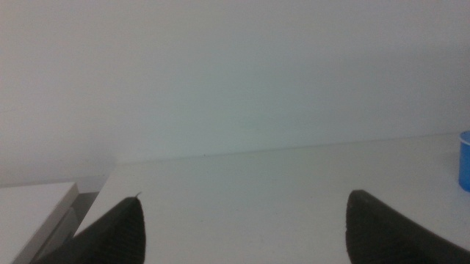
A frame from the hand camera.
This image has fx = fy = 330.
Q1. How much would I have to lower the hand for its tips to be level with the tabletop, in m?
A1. 0.211 m

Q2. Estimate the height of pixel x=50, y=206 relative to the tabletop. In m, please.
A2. 0.000 m

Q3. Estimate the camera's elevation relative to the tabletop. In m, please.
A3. 0.282 m

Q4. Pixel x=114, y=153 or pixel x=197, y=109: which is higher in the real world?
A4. Pixel x=197, y=109

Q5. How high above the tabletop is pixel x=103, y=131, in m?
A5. 0.072 m

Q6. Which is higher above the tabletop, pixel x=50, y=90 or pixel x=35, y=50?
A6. Pixel x=35, y=50

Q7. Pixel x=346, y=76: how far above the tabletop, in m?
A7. 0.134 m

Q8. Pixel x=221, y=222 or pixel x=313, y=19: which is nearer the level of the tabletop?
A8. Pixel x=221, y=222

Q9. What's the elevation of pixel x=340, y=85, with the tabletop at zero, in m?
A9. 0.118 m

